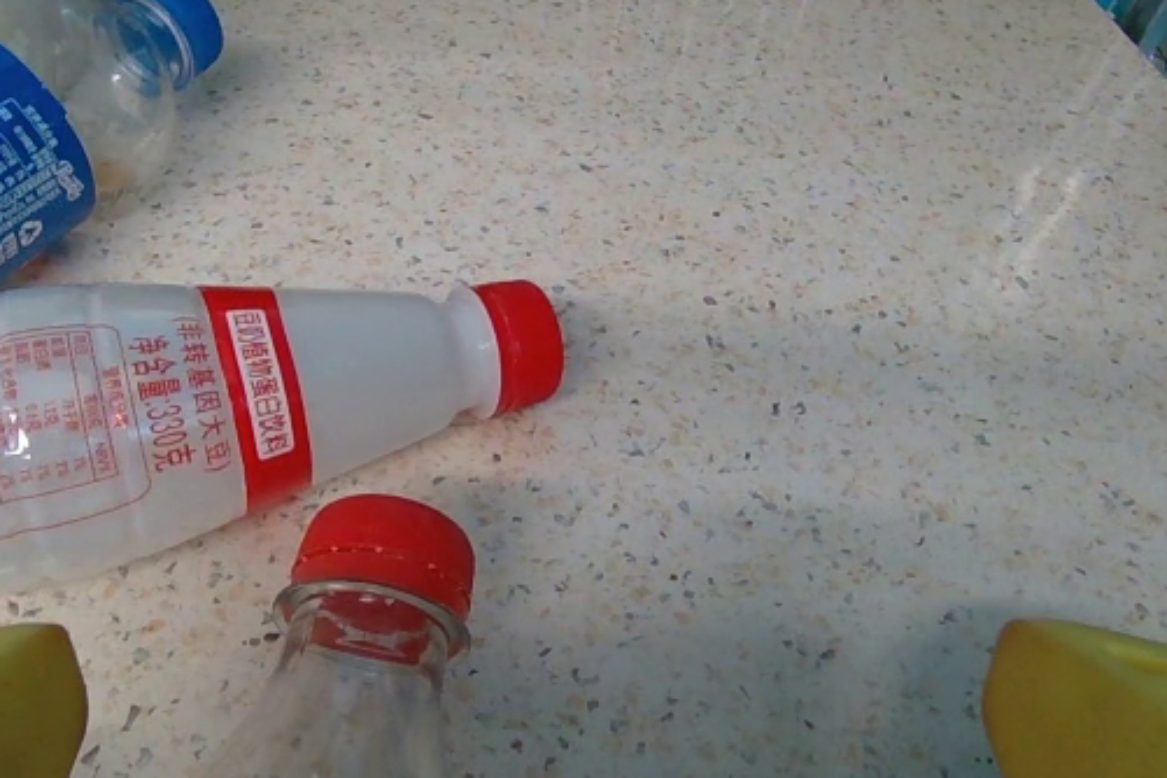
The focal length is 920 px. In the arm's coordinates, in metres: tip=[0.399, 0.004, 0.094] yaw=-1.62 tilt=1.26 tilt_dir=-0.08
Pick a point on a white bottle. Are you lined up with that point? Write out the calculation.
White bottle: pixel (119, 418)
Where the gripper would land if lowered vertically: below the image
Offset right in the image ≈ -0.068 m
Offset up in the image ≈ 0.060 m
Image right, in the arm's axes = (cos(yaw), sin(yaw)) = (cos(-1.62), sin(-1.62)) = (-0.049, -0.999)
Image up, in the arm's axes = (-sin(yaw), cos(yaw)) = (0.999, -0.049)
Move = offset right * image right + offset up * image up = -0.068 * (-0.049, -0.999) + 0.060 * (0.999, -0.049) = (0.063, 0.065) m
Goal = tip + move = (0.399, 0.004) + (0.063, 0.065) = (0.462, 0.069) m
Distance to move = sqrt(0.063^2 + 0.065^2) = 0.091 m
Lined up (within 0.02 m)? 0.091 >= 0.02, so no
